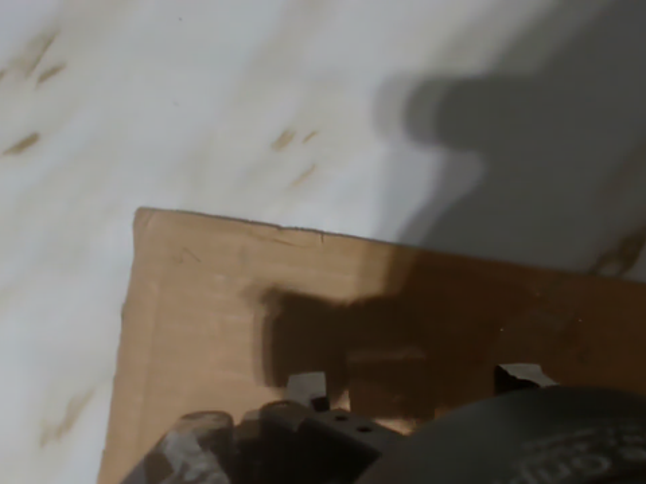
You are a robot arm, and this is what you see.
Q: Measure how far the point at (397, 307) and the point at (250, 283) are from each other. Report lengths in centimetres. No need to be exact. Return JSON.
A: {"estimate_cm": 6}
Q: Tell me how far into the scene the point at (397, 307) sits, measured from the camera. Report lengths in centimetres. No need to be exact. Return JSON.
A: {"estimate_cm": 25}
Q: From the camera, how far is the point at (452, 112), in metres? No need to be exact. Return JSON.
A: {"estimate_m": 0.25}
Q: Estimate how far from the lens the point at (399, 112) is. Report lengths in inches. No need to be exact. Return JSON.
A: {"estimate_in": 10}
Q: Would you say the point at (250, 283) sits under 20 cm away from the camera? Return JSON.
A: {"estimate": false}
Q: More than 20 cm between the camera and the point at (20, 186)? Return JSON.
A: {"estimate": true}
